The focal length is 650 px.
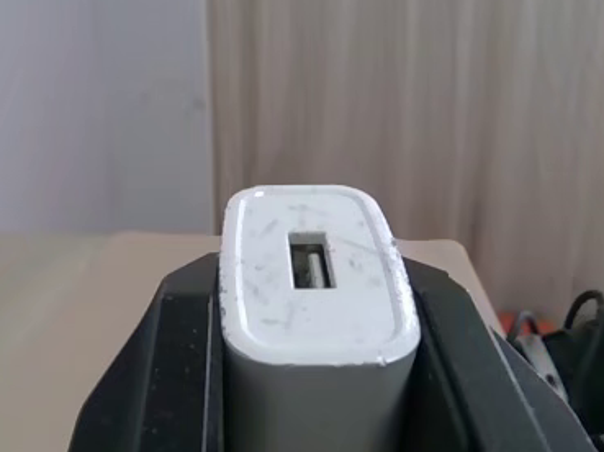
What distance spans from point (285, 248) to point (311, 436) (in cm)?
2.2

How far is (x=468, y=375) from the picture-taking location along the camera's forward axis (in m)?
0.068

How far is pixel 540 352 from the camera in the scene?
343 millimetres

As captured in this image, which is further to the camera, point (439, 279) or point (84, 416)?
point (439, 279)

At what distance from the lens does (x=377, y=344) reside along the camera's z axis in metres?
0.069

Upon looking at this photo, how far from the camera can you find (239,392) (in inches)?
2.76

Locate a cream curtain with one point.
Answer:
(446, 28)

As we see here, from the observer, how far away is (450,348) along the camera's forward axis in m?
0.071

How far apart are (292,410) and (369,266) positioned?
2.0 cm

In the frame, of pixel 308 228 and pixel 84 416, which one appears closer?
pixel 84 416

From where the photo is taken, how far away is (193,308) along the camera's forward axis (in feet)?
0.247

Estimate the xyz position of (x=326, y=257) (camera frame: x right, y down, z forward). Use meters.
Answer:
(0.003, 0.004, 0.082)

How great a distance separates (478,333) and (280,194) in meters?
0.031

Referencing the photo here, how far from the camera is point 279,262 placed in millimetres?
78

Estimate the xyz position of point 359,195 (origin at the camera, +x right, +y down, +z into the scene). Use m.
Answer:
(0.008, -0.004, 0.089)

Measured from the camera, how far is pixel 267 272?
0.076 m
